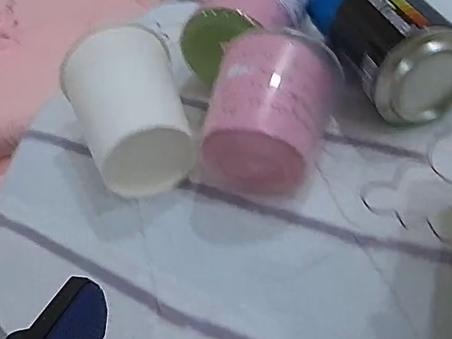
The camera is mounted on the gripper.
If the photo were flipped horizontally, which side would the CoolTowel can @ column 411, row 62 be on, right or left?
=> left
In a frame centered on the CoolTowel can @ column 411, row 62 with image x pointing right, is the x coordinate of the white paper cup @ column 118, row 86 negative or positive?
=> negative
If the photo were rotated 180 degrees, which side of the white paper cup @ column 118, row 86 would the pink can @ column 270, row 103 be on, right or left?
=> left
